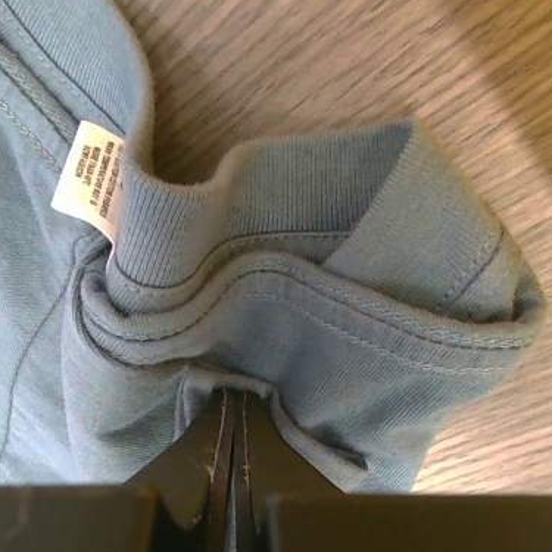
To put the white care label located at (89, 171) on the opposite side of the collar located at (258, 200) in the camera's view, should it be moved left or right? right
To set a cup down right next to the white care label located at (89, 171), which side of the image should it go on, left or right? left
